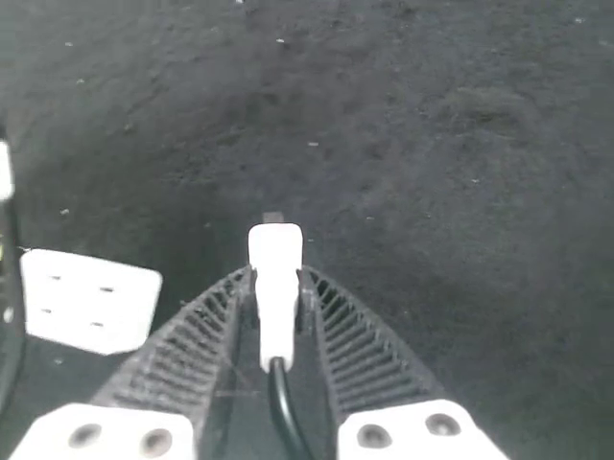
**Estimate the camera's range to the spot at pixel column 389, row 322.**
16.5cm

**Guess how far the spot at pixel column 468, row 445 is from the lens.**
7.3cm

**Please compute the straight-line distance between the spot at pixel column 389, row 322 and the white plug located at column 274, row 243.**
6.5cm

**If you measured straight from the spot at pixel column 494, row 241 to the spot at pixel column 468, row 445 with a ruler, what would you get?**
10.9cm

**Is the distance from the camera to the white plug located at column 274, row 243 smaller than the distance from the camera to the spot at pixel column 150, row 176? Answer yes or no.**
yes

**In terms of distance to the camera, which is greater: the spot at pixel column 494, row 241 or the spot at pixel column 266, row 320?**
the spot at pixel column 494, row 241

